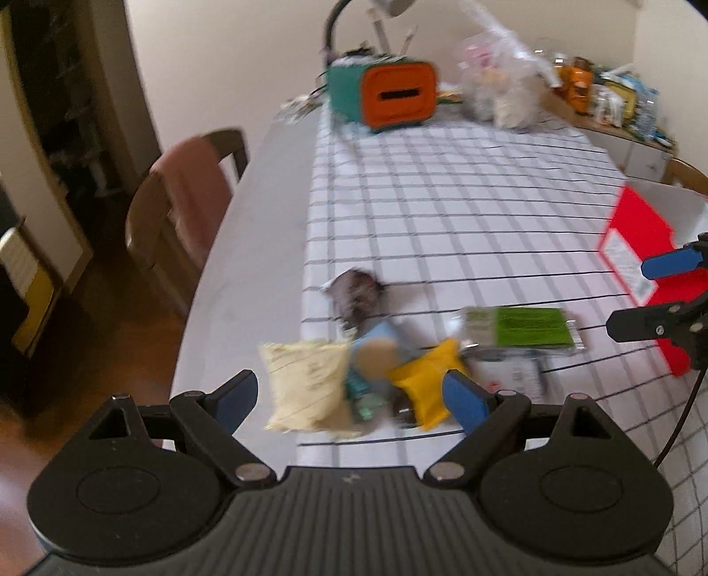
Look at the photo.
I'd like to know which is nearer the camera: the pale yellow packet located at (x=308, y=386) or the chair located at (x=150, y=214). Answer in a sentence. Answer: The pale yellow packet located at (x=308, y=386) and the chair located at (x=150, y=214) differ in depth, and the closer of them is the pale yellow packet.
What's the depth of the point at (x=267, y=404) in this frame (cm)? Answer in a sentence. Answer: The point at (x=267, y=404) appears at a camera distance of 24.8 centimeters.
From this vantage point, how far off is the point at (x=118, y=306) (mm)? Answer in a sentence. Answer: Looking through the camera, the point at (x=118, y=306) is about 1403 millimeters away.
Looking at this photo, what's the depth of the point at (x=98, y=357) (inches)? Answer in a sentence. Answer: The distance from the camera to the point at (x=98, y=357) is 47.0 inches.
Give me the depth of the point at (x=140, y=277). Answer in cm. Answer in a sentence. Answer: In camera coordinates, the point at (x=140, y=277) has a depth of 154.0 centimeters.
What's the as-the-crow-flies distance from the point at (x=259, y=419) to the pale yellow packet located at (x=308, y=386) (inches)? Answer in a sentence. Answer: The vector from the point at (x=259, y=419) to the pale yellow packet located at (x=308, y=386) has a length of 2.7 inches.
